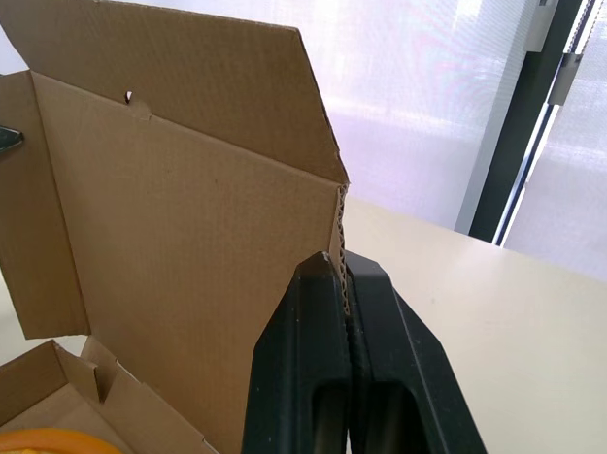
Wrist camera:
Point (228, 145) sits 12.2 cm from the camera.
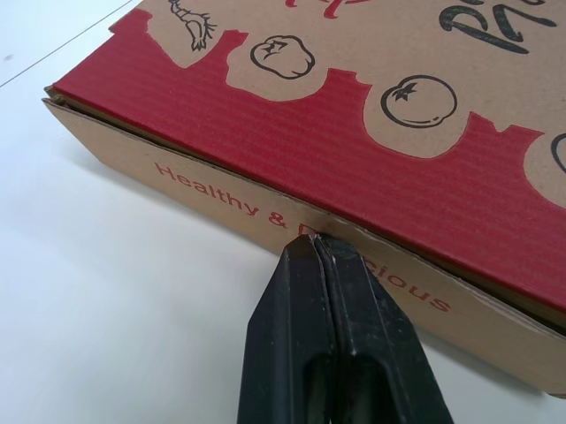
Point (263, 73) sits 11.1 cm from the camera.
